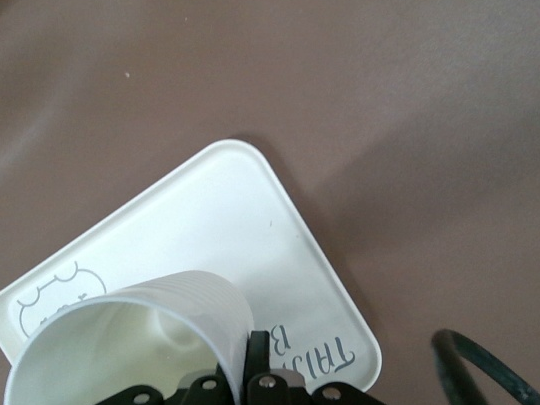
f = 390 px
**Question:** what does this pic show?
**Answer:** A white cup at the black gripper, over a white tray with a line drawing and lettering on it, on a brown surface.

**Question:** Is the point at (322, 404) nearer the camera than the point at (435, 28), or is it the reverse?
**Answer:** The point at (322, 404).

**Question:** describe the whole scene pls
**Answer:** A plain brown surface fills most of the view, with a white rounded-corner tray lying at an angle in the lower left. A white cup is tipped toward the camera at the black gripper, covering part of the tray. A black cable-like curve pokes in at the lower right, and soft shadows fall across the surface.

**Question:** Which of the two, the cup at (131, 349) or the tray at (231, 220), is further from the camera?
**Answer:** The tray.

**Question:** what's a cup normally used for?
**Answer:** A cup is normally used to hold drinks.

